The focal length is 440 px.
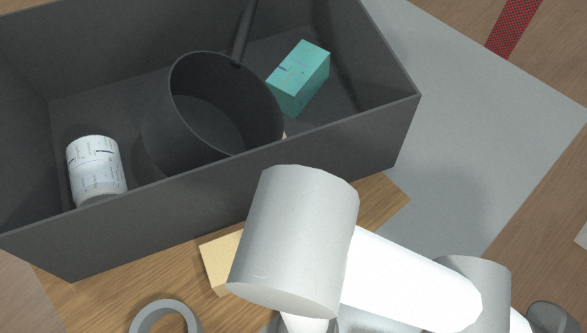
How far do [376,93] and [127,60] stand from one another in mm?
507

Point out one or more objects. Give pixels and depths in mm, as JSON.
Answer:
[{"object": "jar", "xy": [95, 169], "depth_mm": 727}, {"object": "box", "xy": [299, 77], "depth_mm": 825}, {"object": "pot", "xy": [210, 108], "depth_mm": 796}]

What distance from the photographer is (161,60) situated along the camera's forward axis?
91.8 cm

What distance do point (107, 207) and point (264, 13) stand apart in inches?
21.30

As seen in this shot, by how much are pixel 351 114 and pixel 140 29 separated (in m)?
0.442

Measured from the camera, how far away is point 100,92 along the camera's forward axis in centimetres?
91.0

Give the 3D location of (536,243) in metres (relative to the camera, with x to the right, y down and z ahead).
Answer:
(0.915, 0.290, 1.638)

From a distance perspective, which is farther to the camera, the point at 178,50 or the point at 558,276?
the point at 558,276

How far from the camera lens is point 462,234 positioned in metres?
0.756

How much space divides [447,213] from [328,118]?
11.33 inches

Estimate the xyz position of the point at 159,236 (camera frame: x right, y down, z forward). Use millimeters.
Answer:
(-215, 112, 698)

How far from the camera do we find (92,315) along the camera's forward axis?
2.307 ft

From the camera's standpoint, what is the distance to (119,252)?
0.693 metres

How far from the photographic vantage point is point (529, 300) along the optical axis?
154.2 cm

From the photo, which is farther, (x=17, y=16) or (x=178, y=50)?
(x=178, y=50)

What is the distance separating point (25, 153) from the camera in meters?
0.716

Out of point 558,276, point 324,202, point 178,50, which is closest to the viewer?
point 324,202

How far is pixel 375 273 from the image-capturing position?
0.297 m
